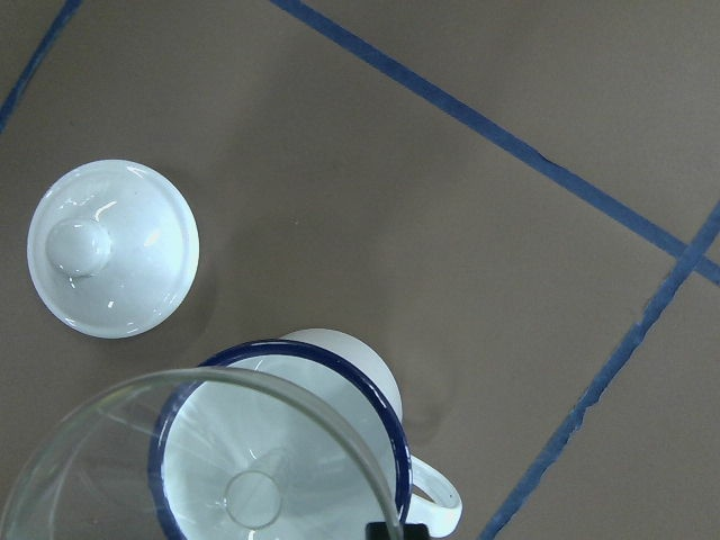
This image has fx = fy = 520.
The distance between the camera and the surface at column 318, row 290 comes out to 31.5 centimeters.
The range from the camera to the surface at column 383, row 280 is 31.1 centimeters.
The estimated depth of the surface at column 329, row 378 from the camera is 21.4 centimeters.
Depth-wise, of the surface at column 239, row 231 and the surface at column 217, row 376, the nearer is the surface at column 217, row 376.
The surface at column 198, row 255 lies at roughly 31.9 centimeters from the camera.
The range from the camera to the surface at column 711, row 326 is 29.1 centimeters.
